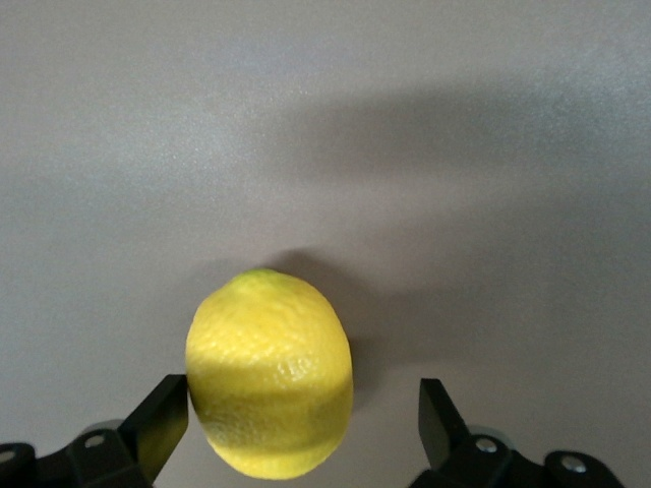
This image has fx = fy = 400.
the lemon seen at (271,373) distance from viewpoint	0.132 metres
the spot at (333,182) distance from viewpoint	0.171 metres
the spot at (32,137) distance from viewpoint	0.173 metres
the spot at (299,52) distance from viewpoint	0.158 metres
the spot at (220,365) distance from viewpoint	0.135 metres
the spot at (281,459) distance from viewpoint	0.140 metres
